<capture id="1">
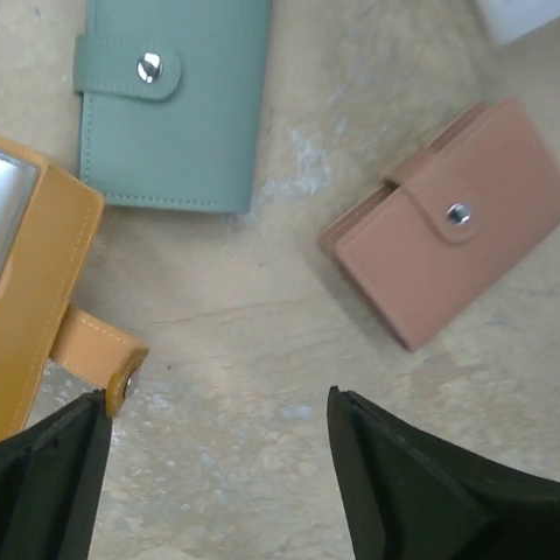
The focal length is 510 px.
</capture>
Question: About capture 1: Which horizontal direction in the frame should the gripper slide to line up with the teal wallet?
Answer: left

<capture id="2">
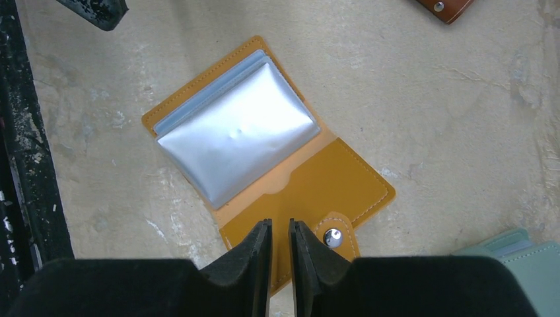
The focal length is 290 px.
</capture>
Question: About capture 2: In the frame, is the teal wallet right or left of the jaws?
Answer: right

